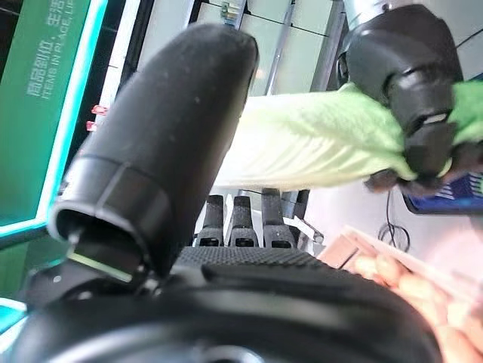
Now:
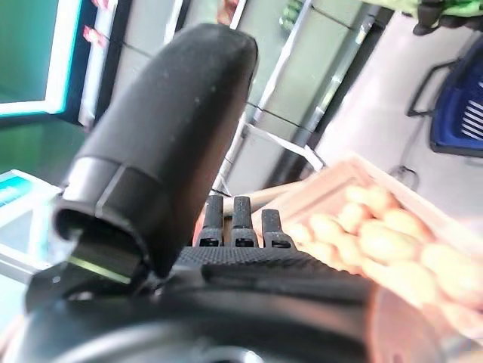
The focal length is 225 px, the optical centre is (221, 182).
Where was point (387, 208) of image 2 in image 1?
[399, 275]
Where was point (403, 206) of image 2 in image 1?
[413, 272]
